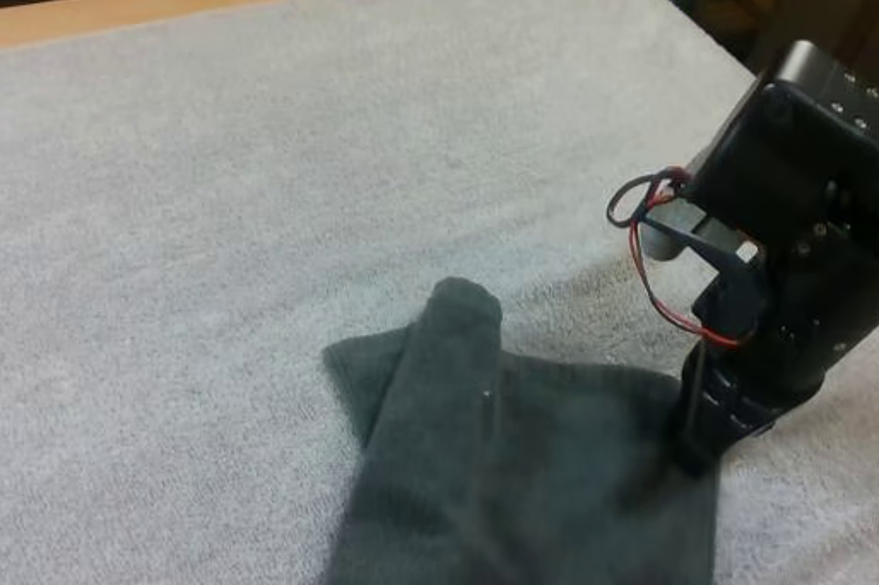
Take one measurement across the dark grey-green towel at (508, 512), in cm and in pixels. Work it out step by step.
Physical span: about 16.9 cm
Edge pixels: (349, 503), (711, 525)
Span in pixels = sqrt((711 - 349)^2 + (525 - 503)^2) = 363 px
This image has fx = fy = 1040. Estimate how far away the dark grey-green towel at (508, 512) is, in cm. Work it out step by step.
Distance from the camera = focal length * physical span / span in pixels = 1040 * 16.9 / 363 = 48.4 cm
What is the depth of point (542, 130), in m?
0.64
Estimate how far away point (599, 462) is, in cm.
50.1
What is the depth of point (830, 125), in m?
0.35
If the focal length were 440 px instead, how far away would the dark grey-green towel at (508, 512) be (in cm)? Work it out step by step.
Distance from the camera = focal length * physical span / span in pixels = 440 * 16.9 / 363 = 20.5 cm
